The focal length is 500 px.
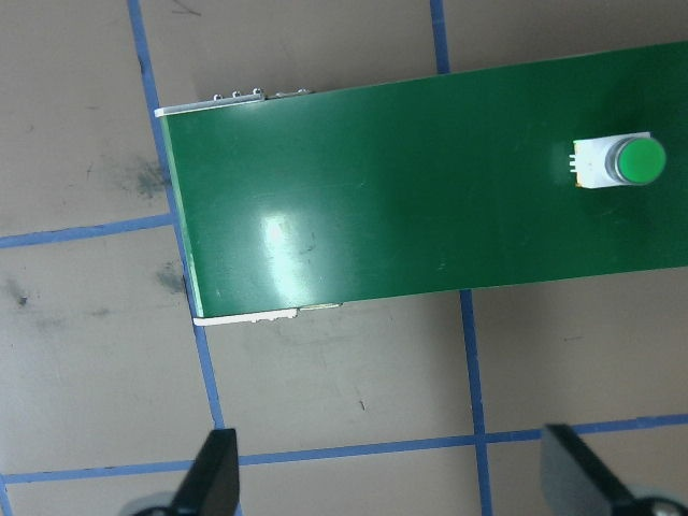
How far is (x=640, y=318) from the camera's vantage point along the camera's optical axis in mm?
423

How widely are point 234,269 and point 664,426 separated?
398 mm

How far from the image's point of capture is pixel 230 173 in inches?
14.03

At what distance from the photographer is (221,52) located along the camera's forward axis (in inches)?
16.02

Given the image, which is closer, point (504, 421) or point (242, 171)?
point (242, 171)

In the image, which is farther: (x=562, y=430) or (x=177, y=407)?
(x=177, y=407)

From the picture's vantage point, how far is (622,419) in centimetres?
44.1

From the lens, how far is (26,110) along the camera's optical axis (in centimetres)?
42.7

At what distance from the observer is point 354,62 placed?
40.1cm

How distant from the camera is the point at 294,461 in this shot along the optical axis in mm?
471

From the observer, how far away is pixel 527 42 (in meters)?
0.389

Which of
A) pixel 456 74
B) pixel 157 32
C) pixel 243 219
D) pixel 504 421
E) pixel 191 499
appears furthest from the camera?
pixel 504 421

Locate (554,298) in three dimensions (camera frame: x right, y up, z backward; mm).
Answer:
(175, -37, -425)

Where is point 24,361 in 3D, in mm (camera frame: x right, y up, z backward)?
(-311, -102, -472)

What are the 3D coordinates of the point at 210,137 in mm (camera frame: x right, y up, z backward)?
(-99, 83, -351)

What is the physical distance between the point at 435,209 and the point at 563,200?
88 mm

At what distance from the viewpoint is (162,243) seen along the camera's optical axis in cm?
44.0

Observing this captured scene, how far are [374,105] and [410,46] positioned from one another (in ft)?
0.289

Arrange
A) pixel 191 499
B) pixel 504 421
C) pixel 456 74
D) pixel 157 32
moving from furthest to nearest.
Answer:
pixel 504 421
pixel 157 32
pixel 456 74
pixel 191 499

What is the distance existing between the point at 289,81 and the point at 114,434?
1.216 ft

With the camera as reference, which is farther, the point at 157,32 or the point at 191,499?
the point at 157,32

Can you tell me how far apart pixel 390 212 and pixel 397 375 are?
16.8cm

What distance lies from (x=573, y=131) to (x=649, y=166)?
0.208 feet
